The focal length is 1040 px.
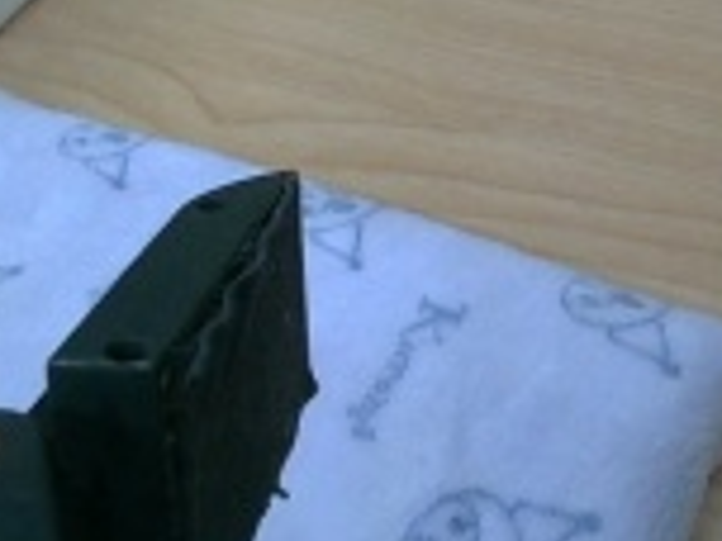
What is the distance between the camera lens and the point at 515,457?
0.15 m

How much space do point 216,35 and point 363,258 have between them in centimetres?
11.0

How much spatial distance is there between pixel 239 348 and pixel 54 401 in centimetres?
1.6

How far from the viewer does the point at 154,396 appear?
0.07 meters

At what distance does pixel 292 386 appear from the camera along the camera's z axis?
0.10 metres

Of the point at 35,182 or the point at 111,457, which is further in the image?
the point at 35,182

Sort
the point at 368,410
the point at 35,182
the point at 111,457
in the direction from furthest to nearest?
the point at 35,182
the point at 368,410
the point at 111,457

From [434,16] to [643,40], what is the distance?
0.05 metres

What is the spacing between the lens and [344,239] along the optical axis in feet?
0.61

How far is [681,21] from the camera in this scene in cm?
22.9

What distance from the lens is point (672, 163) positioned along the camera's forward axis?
0.673 ft

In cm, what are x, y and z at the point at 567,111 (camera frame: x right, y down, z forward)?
(4.6, -3.5, 22.2)

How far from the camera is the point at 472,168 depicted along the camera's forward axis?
0.718ft

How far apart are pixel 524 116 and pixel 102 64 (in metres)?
0.11

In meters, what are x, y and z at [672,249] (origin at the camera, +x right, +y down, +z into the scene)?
(0.060, -0.004, 0.194)

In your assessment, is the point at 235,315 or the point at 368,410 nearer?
the point at 235,315

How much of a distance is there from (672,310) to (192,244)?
94mm

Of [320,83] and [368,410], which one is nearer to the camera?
[368,410]

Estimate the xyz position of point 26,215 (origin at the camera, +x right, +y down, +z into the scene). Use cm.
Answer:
(-6.3, -1.1, 20.9)

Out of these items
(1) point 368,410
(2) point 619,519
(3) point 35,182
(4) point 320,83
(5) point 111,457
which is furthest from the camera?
(4) point 320,83

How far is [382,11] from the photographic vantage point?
0.26m

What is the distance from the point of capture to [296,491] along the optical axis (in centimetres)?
15.5

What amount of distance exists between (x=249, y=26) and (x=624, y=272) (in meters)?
0.12
